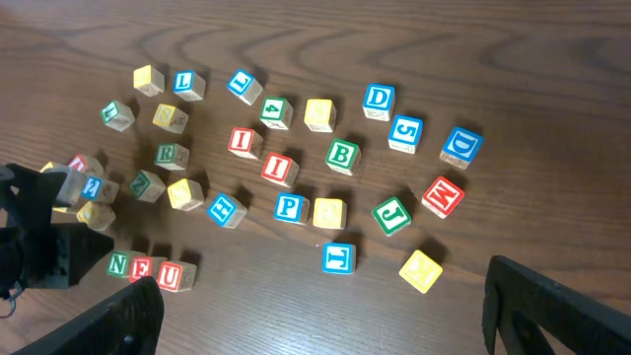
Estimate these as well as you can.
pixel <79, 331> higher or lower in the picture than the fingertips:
lower
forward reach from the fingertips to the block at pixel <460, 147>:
23.4 cm
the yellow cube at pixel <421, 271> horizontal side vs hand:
right
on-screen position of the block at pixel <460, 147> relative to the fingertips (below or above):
above
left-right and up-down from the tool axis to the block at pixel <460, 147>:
14.8 cm right and 3.6 cm down
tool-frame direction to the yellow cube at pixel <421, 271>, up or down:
down
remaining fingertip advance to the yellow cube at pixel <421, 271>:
16.9 cm
